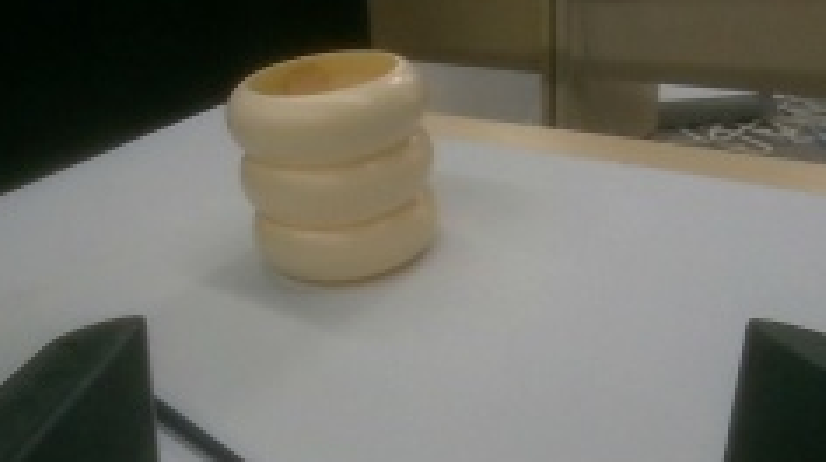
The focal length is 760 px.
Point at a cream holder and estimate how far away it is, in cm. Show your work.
Position in the image: (327, 110)
Edges: (241, 186), (430, 148)
Span in pixels = √((430 − 241)² + (186 − 148)²) = 193 px
Actual span ≈ 9.6 cm
Distance = focal length × actual span ÷ span in pixels = 760 × 9.6 ÷ 193 = 37.8 cm
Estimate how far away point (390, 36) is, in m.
1.716
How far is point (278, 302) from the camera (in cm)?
38.6
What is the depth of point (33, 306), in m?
0.415
